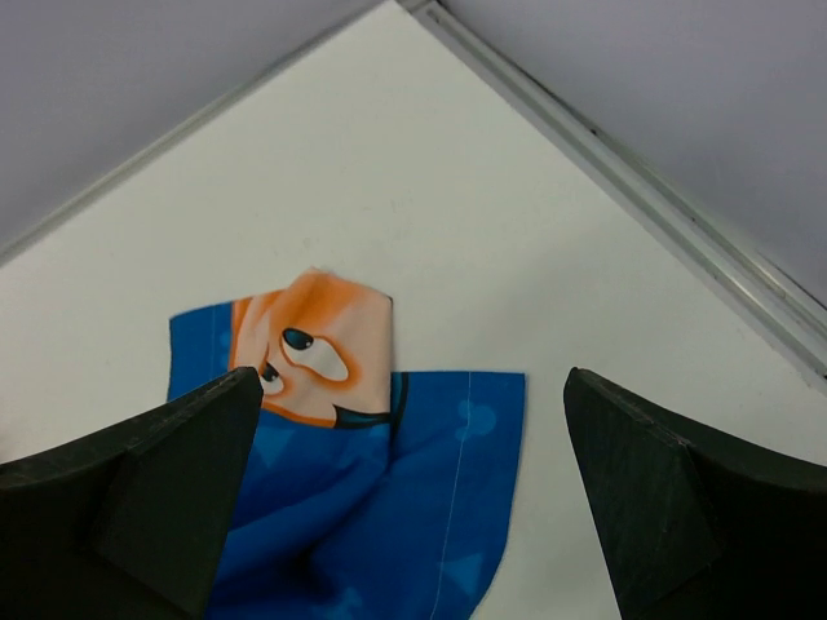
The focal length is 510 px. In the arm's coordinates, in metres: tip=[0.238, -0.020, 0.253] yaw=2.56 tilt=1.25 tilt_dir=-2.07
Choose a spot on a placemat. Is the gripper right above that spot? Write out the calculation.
Placemat: pixel (376, 518)
Spot straight below the gripper: (497, 461)
Gap right in the image ≈ -0.091 m
Gap up in the image ≈ -0.038 m
Image right, in the arm's axes = (cos(yaw), sin(yaw)) = (cos(2.56), sin(2.56)) = (-0.836, 0.549)
Image up, in the arm's axes = (-sin(yaw), cos(yaw)) = (-0.549, -0.836)
Move = gap right × image right + gap up × image up = -0.091 × (-0.836, 0.549) + (-0.038) × (-0.549, -0.836) = (0.097, -0.018) m
Target = tip + move = (0.238, -0.020) + (0.097, -0.018) = (0.335, -0.038) m
Length of the move = √(0.097² + (-0.018)²) = 0.099 m
Lined up (within 0.02 m)? 0.099 ≥ 0.02, so no
